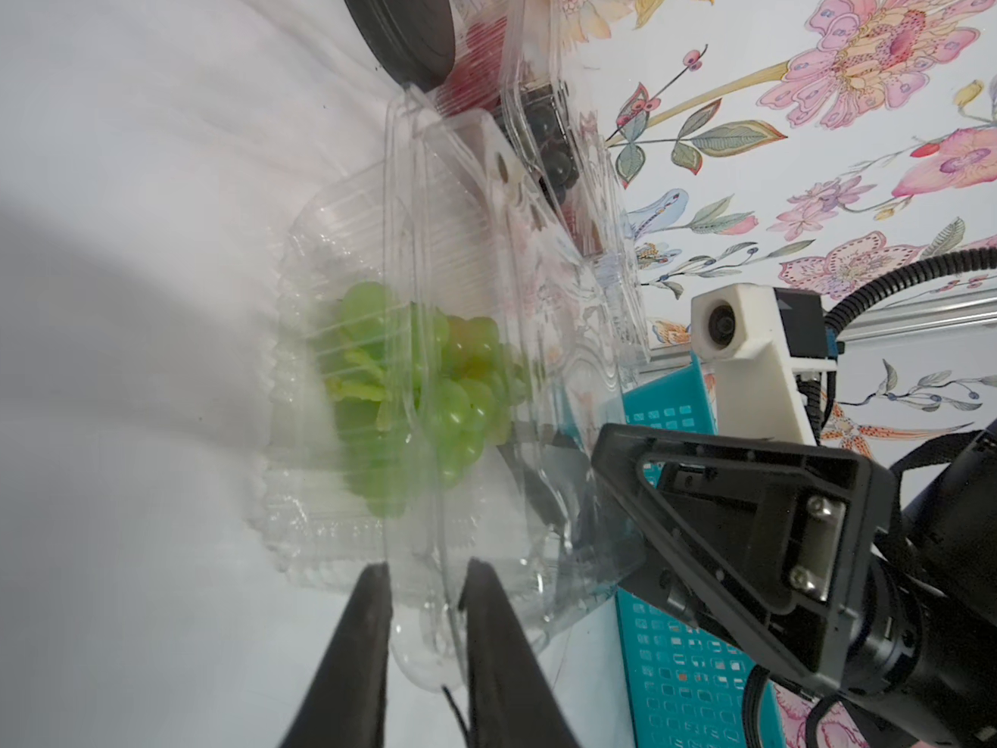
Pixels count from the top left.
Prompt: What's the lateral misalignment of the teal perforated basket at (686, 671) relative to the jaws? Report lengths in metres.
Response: With respect to the gripper tips, the lateral displacement of the teal perforated basket at (686, 671) is 0.200 metres right.

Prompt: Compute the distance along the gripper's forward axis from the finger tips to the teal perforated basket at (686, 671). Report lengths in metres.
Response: The forward distance from the fingertips along the gripper's pointing direction to the teal perforated basket at (686, 671) is 0.171 metres.

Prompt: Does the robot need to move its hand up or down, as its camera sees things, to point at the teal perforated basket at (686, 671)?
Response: As shown by the wrist cam, the gripper reaches the teal perforated basket at (686, 671) in aim by moving down.

